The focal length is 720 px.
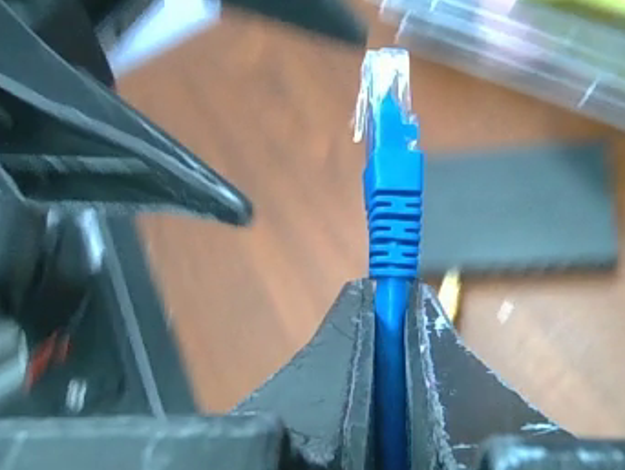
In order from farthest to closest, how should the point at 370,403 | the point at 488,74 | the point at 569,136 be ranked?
the point at 488,74 → the point at 569,136 → the point at 370,403

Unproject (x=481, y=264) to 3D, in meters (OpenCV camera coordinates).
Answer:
(0.118, 0.020, 0.494)

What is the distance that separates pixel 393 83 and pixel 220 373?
1.485 ft

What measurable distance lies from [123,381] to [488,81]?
38.3 centimetres

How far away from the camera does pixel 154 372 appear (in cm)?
57.6

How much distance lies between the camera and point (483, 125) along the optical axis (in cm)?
58.1

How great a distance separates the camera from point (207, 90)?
714 mm

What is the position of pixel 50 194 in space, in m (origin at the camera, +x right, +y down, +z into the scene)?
(-0.086, -0.014, 0.248)

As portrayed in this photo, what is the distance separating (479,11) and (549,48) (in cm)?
6.5

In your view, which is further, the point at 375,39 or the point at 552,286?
the point at 375,39

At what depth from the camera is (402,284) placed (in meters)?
0.12

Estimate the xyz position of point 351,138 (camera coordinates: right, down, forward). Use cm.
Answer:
(3.5, -8.4, 62.2)

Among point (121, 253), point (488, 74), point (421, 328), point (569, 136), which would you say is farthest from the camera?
point (121, 253)

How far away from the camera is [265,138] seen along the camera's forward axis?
0.66m

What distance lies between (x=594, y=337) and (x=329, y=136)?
11.25 inches

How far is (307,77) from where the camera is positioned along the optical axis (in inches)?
26.64

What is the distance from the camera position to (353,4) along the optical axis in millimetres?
708

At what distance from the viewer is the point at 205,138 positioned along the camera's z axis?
26.88 inches

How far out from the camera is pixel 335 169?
24.11 inches

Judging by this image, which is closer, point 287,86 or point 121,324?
point 121,324

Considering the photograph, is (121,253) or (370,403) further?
(121,253)

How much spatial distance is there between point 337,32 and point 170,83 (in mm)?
489

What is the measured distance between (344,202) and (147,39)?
1.068 feet
